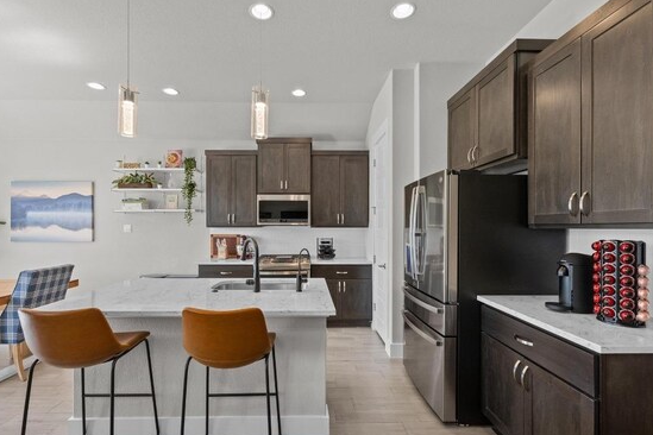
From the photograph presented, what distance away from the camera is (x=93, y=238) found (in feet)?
17.2

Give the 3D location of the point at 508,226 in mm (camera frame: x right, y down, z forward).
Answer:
(1179, 59, 2517)

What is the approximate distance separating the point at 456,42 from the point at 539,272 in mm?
2027

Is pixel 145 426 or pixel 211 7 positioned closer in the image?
pixel 145 426

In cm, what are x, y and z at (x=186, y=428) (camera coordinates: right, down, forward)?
(-86, 129, 226)

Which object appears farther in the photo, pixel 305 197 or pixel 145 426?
pixel 305 197

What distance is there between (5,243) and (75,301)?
170 inches

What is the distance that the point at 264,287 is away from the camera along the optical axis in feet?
8.88

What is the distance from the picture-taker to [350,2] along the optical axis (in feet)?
8.78

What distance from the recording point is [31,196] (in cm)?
520

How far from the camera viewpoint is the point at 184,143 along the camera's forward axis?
5344 millimetres

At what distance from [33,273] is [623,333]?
12.7 feet

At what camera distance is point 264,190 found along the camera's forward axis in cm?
507

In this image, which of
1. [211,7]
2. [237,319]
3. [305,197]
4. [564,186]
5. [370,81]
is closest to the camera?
[237,319]

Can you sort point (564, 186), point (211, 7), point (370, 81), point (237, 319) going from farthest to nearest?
point (370, 81) → point (211, 7) → point (564, 186) → point (237, 319)

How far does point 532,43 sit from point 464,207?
111cm

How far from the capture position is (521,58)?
2.45m

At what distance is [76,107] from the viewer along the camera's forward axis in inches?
187

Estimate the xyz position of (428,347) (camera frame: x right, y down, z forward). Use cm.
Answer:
(72, 92, 270)

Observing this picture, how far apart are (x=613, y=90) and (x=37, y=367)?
15.7ft

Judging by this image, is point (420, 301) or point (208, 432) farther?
point (420, 301)

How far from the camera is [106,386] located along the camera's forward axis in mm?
2241

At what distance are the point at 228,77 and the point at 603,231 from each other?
3.52m
